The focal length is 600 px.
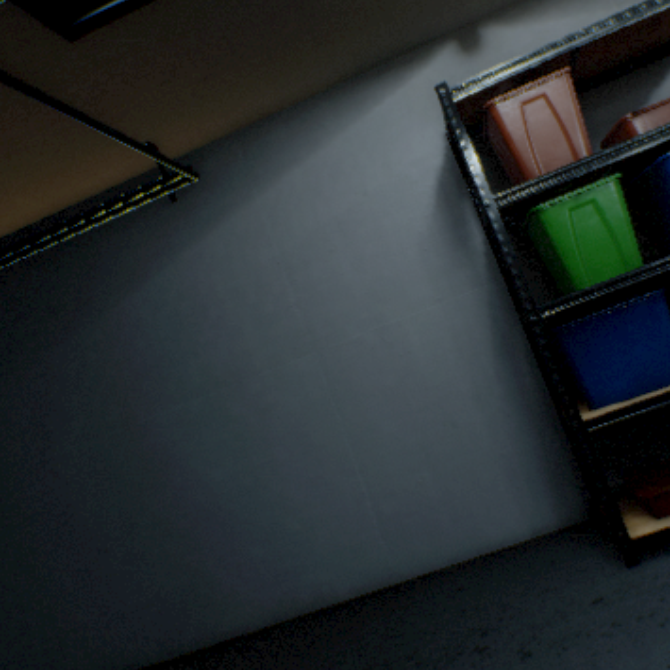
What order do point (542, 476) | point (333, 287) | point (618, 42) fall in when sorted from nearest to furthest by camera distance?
1. point (618, 42)
2. point (542, 476)
3. point (333, 287)

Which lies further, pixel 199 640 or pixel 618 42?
pixel 199 640

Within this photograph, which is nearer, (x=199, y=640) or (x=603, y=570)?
(x=603, y=570)

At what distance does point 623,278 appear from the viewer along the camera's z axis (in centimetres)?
218

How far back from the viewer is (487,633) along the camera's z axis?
7.15 feet

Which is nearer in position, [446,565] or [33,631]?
[446,565]

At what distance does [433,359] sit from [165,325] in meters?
1.45

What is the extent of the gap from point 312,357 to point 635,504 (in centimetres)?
165

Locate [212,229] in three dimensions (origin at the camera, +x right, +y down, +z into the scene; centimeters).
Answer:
(-63, -57, 327)

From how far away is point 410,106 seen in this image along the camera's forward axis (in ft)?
9.81

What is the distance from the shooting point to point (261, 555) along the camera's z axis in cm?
323

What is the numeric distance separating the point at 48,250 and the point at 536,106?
271cm

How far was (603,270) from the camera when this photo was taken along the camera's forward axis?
2240 mm

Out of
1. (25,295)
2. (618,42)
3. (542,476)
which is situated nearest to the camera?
(618,42)

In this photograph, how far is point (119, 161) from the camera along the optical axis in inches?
124

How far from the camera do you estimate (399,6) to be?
2.56 m

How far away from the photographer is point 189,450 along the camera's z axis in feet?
10.9

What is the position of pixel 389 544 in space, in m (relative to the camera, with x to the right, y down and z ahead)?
(0.29, 1.04, 3.06)

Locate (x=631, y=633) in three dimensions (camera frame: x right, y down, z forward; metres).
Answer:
(0.91, 0.91, 1.80)

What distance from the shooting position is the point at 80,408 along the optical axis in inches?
137

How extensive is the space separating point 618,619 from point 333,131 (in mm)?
2485

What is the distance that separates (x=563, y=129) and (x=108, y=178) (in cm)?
232

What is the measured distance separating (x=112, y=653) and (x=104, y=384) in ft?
4.72
